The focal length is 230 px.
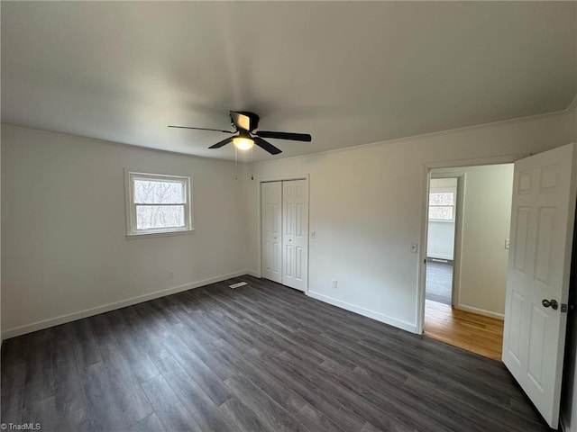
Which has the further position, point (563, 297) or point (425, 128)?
point (425, 128)

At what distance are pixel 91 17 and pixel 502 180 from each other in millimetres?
4556

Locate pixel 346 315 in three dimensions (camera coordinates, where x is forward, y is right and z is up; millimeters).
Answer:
(3365, 854, -1463)

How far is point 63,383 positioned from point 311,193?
3585 mm

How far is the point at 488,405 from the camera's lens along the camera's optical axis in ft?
6.10

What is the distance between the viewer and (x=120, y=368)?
2223 millimetres

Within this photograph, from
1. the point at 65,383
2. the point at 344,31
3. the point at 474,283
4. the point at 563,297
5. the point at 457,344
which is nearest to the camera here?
the point at 344,31

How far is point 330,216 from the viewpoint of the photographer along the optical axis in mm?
3707

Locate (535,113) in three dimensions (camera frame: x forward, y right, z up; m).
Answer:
(2.12, 2.29, 0.95)

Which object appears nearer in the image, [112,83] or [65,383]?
[112,83]

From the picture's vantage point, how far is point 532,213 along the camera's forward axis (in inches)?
76.9

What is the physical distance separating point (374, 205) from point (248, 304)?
8.05ft

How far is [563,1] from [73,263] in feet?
15.7

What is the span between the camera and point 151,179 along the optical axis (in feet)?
12.5

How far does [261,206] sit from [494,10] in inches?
167

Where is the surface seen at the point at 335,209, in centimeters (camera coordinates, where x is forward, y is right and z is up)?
(363, 75, 11)

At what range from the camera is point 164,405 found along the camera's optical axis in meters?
1.82

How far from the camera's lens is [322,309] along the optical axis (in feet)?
11.7

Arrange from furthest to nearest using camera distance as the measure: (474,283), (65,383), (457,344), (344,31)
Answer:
(474,283), (457,344), (65,383), (344,31)

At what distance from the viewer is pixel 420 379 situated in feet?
7.00

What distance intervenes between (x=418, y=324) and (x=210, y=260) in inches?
143

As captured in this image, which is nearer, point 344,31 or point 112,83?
point 344,31

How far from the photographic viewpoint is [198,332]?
285cm
